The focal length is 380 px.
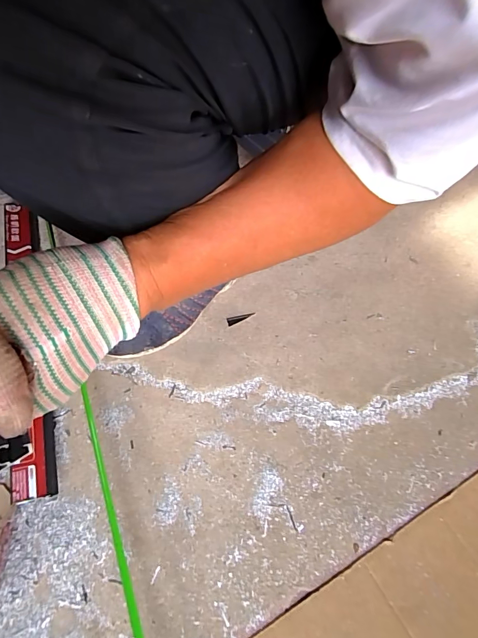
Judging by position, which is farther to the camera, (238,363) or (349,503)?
(238,363)

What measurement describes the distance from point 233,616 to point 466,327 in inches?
18.69

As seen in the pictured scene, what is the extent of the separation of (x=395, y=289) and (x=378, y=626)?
419 millimetres

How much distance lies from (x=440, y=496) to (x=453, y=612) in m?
0.113

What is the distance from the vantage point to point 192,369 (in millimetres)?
531

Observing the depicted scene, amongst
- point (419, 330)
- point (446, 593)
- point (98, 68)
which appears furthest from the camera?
point (419, 330)

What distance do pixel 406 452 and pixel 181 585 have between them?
12.16 inches

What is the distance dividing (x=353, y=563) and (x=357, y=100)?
45.5cm

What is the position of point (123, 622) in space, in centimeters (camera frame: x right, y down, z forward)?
(-12.4, 32.7, 41.3)

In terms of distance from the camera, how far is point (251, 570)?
1.417 feet

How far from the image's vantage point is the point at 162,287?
0.237m

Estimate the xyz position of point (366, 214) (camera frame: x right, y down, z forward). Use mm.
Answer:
(90, -74, 270)

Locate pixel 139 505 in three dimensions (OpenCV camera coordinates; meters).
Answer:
(-0.120, 0.226, 0.463)

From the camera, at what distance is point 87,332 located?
207mm

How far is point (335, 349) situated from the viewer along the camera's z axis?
21.25 inches

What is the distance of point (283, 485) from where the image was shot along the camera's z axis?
46.9cm

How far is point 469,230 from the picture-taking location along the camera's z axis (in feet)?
2.065

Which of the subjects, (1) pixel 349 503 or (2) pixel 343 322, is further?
(2) pixel 343 322

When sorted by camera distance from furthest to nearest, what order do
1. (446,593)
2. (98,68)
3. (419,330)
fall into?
1. (419,330)
2. (446,593)
3. (98,68)

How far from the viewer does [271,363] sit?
0.534m

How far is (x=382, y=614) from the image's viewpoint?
403 mm

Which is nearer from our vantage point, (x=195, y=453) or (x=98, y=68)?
(x=98, y=68)

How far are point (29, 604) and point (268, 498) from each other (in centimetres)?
28.9
